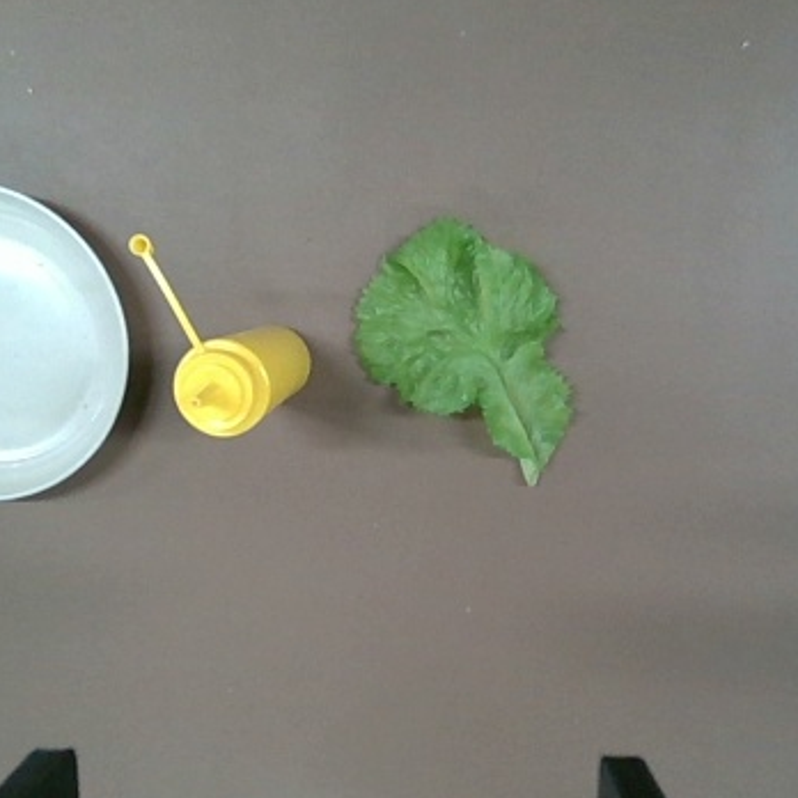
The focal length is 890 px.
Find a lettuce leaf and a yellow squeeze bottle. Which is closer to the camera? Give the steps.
Lettuce leaf: pixel (457, 313), depth ~ 54.4 cm
Yellow squeeze bottle: pixel (232, 379), depth ~ 41.8 cm
Depths: 41.8 < 54.4
Answer: yellow squeeze bottle
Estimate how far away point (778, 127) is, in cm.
52.4
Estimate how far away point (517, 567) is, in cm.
58.4
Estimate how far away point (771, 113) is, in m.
0.523
